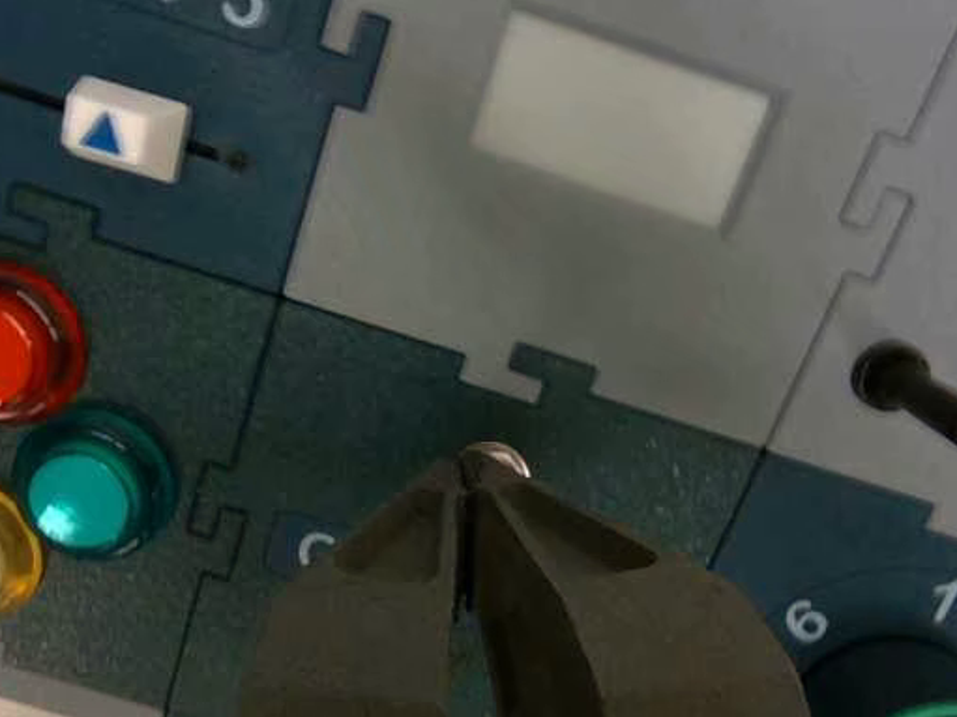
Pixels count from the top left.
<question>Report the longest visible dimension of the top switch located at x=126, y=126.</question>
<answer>It's 0.020 m long.</answer>
